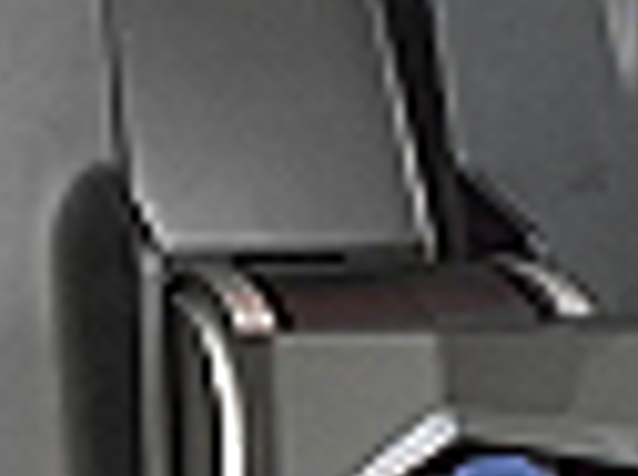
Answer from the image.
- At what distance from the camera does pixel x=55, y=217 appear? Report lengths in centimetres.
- 40.6 centimetres or so.
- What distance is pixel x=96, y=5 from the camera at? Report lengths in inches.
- 17.4 inches or so.
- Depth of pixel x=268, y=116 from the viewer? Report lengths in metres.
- Approximately 0.516 metres.
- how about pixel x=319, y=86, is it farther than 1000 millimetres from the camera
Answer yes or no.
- No.
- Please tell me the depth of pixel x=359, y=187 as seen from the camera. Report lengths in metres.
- It's 0.531 metres away.
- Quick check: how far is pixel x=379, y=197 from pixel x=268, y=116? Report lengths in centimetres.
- Around 7.8 centimetres, point to point.
